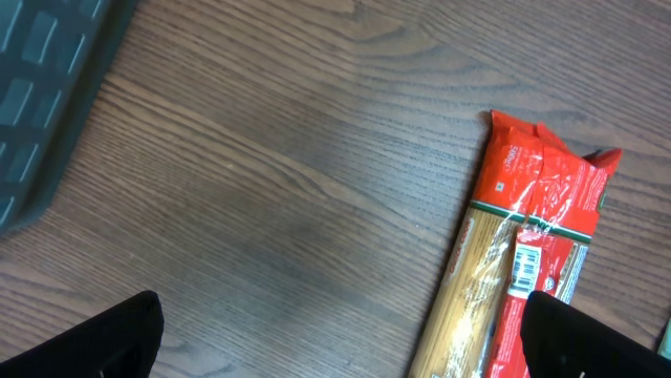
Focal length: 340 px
Operator: Tell me which way, left or right, the TCP should go for the red pasta packet at pixel 558,180.
Robot: right
Operator: Approach-axis distance from fingertips to the red pasta packet at pixel 558,180, please. I need it in centimetres. Round it. Leave out the unit.
Robot: 13
